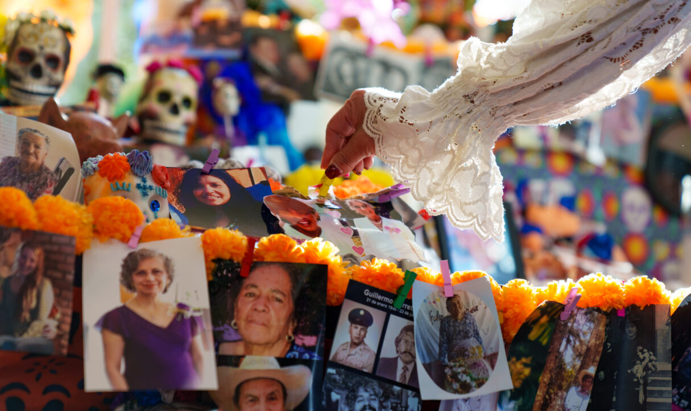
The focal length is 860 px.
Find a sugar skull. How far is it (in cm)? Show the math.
Position in the image: (36, 58)
Endpoints: (28, 104), (42, 15)
Size in the image = √((42 − 28)² + (104 − 15)²) = 90 px
Physical size ≈ 15.0 cm
Depth = focal length × physical size ÷ size in the image = 860 × 15.0 ÷ 90 = 143.3 cm
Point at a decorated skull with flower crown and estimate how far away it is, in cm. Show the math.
Position in the image: (128, 181)
Endpoints: (81, 166), (167, 193)
Size in the image = √((167 − 81)² + (193 − 166)²) = 90 px
Physical size ≈ 8.1 cm
Depth = focal length × physical size ÷ size in the image = 860 × 8.1 ÷ 90 = 77.4 cm
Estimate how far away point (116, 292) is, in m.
0.671
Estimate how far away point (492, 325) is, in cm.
77.5
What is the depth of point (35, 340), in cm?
64.1
